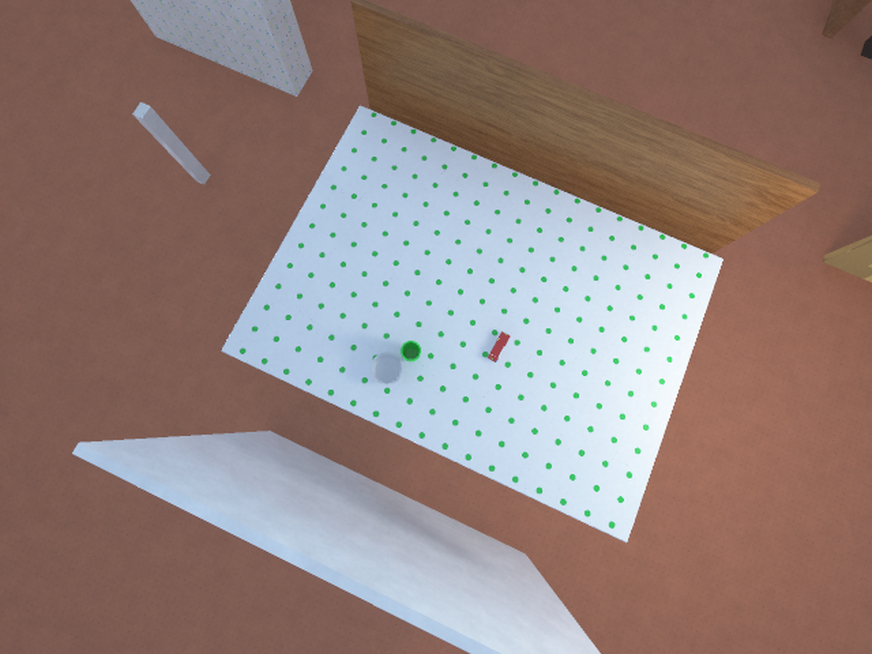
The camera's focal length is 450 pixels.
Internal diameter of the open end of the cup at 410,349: 3.9 centimetres
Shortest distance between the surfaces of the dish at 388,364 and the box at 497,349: 20.1 centimetres
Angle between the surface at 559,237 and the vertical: 90°
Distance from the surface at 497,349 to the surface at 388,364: 26.2 centimetres
